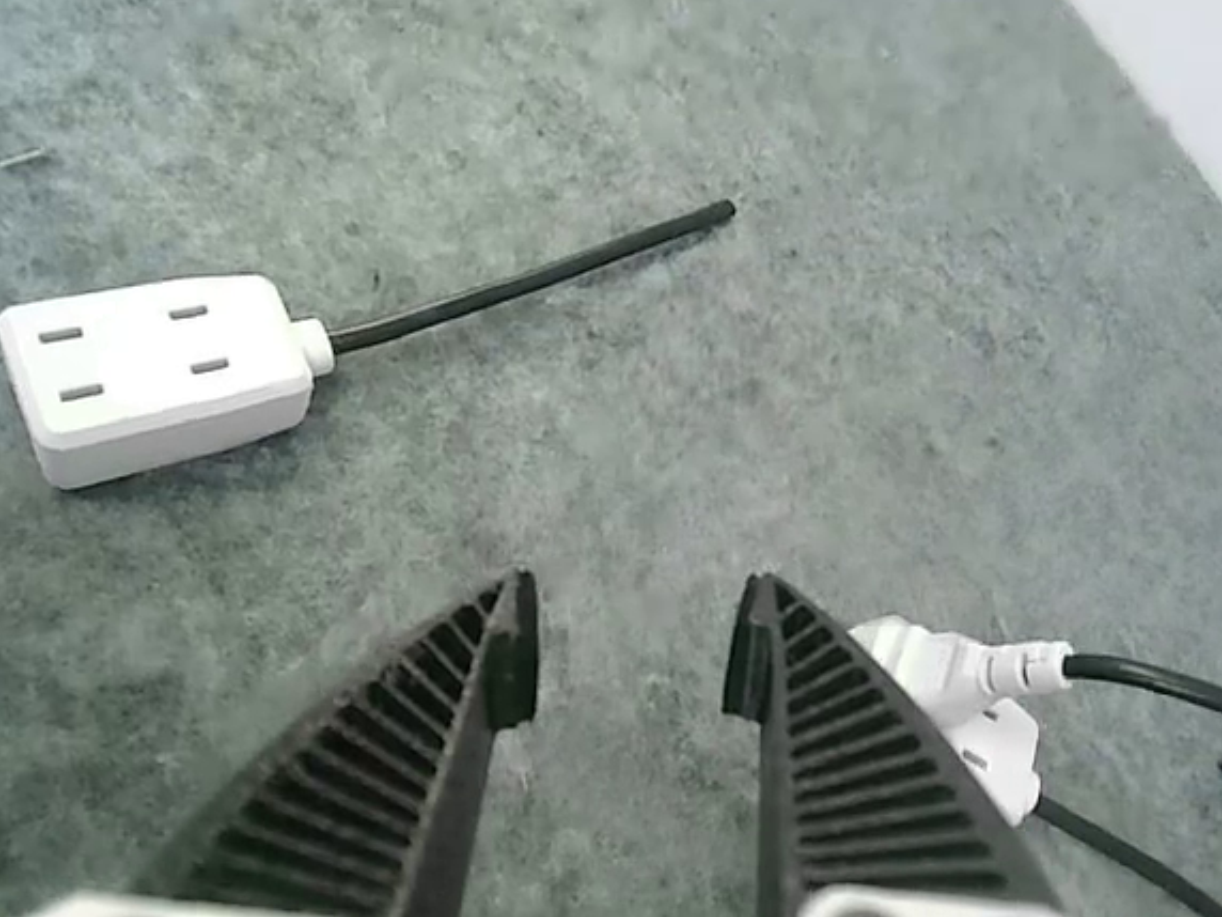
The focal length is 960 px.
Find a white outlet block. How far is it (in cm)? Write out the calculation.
Pixel: (159, 370)
Opposite edges: (19, 403), (321, 328)
Span in pixels = sqrt((321 - 19)**2 + (403 - 328)**2) = 311 px
True span ~ 5.8 cm
Depth = focal length * true span / span in pixels = 960 * 5.8 / 311 = 17.9 cm
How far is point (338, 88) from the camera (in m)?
0.254
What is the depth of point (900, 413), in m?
0.280
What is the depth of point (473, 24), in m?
0.286
